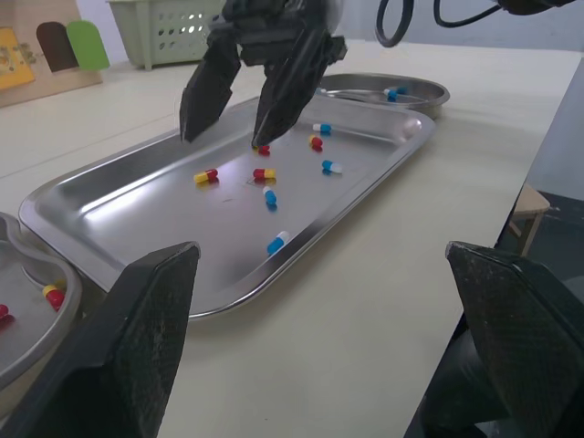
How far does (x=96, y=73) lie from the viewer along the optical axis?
639 millimetres

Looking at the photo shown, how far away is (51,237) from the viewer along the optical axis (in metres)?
0.211

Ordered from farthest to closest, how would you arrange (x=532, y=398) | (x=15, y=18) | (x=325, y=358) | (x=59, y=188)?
(x=15, y=18) > (x=59, y=188) > (x=325, y=358) > (x=532, y=398)

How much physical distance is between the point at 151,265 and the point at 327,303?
0.123 meters

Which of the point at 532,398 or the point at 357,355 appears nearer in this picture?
the point at 532,398

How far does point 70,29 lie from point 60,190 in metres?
0.471

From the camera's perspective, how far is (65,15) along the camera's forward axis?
57.5cm

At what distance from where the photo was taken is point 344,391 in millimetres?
147

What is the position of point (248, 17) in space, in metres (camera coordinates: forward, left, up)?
(0.205, 0.026, 0.116)

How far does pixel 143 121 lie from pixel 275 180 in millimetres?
253

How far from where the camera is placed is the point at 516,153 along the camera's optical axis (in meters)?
0.317

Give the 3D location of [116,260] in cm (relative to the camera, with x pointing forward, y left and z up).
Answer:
(22.7, 11.3, -2.6)

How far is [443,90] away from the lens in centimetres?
41.0

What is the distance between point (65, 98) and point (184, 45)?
243 mm

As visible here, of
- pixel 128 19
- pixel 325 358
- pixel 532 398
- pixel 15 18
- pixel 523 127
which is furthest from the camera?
pixel 128 19

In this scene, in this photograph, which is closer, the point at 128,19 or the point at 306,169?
the point at 306,169

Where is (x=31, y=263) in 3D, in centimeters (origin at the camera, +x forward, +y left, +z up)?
(20.8, 15.4, -2.6)

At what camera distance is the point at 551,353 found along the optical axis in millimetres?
63

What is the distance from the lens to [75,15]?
0.583 m

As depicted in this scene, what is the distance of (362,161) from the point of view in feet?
1.039

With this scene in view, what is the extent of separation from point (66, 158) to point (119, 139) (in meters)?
0.060

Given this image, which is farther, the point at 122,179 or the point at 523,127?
the point at 523,127

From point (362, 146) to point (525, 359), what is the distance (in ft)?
0.950
